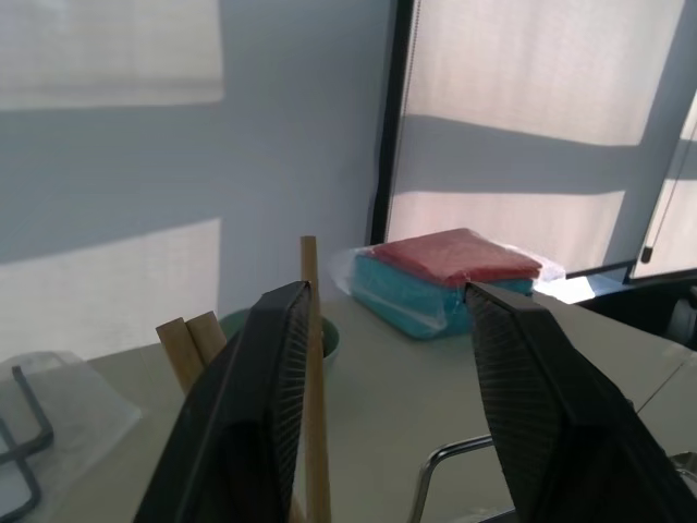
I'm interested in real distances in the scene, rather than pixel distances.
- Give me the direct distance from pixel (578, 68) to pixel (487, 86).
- 0.336 m
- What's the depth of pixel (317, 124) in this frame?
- 0.793 m
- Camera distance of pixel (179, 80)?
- 0.616 m
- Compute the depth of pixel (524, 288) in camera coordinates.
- 0.616 m
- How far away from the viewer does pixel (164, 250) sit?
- 0.678 m
